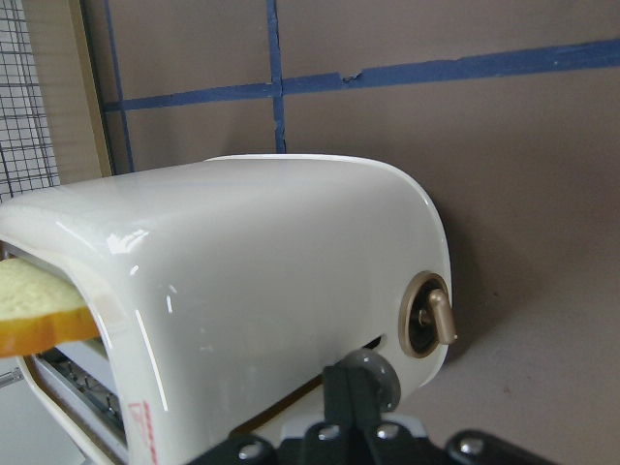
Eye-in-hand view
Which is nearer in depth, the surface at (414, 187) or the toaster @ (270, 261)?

When the surface at (414, 187) and the toaster @ (270, 261) are compared by distance to the camera, the closer is the toaster @ (270, 261).

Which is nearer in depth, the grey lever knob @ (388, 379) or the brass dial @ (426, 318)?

When the grey lever knob @ (388, 379) and the brass dial @ (426, 318) are compared by distance to the camera, the closer is the grey lever knob.

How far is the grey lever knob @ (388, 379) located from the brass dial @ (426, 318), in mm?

The Euclidean distance from the grey lever knob @ (388, 379) to the brass dial @ (426, 318) measures 50 mm.

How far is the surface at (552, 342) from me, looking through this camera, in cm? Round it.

In this image, the depth of the surface at (552, 342) is roughly 21 cm.

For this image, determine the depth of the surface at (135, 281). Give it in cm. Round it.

The estimated depth of the surface at (135, 281) from the camera is 14 cm.

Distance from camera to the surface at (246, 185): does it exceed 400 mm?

nope

